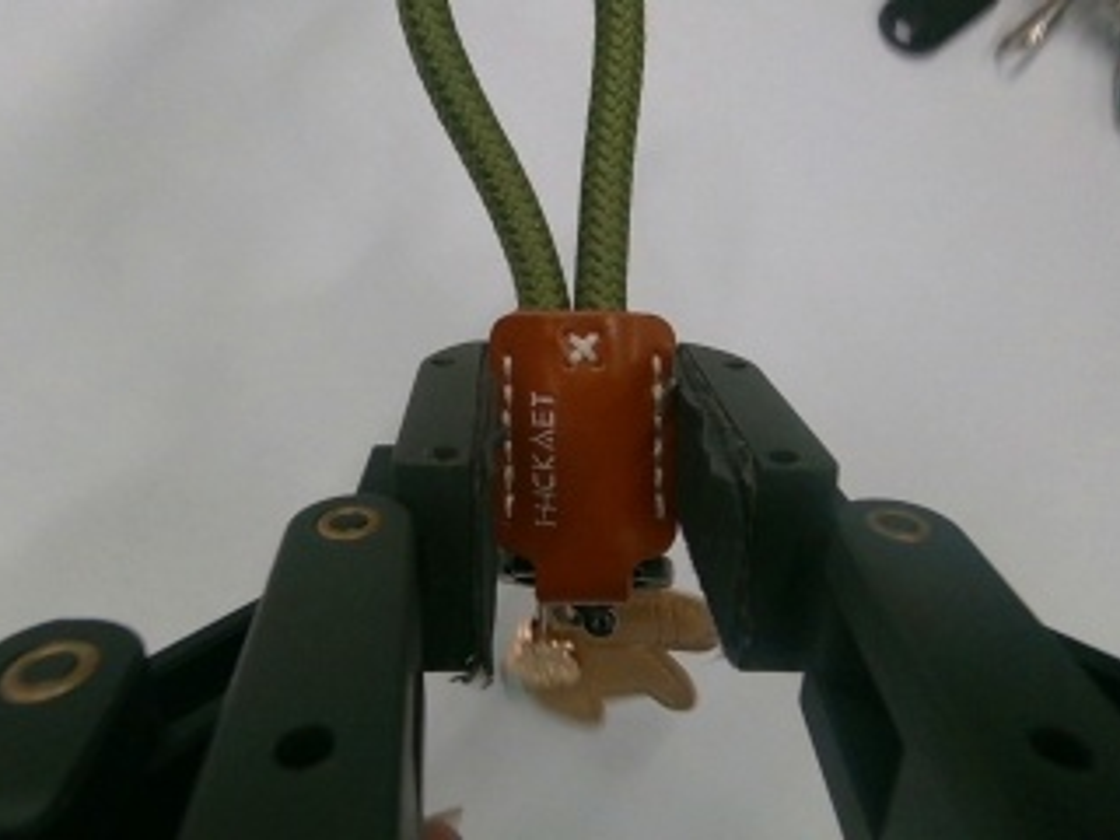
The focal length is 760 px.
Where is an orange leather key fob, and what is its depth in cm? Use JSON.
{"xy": [579, 362], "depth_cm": 9.6}
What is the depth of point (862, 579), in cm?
6.8
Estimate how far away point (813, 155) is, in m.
0.218
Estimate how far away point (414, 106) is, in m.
0.205
